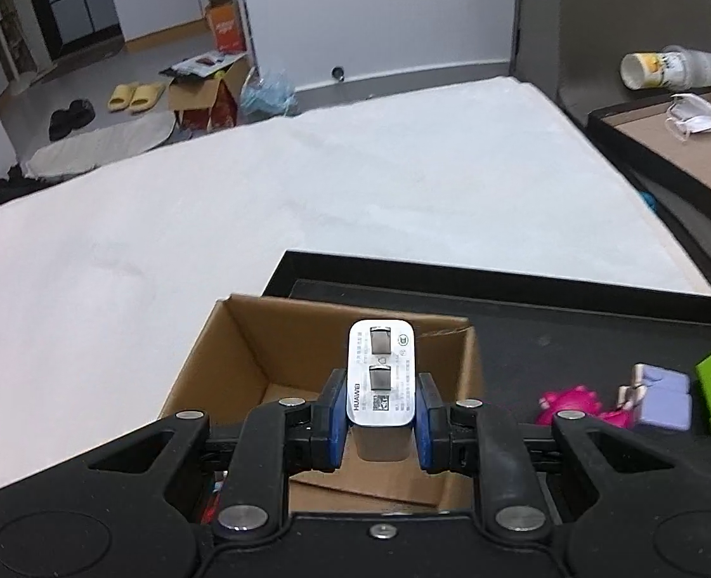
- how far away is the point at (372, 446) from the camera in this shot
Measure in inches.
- 4.8 inches
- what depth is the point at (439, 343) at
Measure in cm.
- 26.0 centimeters
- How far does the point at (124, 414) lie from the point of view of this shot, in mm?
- 352 millimeters
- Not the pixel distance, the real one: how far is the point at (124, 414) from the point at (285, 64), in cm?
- 140.5 centimeters
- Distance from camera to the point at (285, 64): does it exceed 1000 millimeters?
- yes
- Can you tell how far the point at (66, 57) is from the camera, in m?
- 2.559 meters
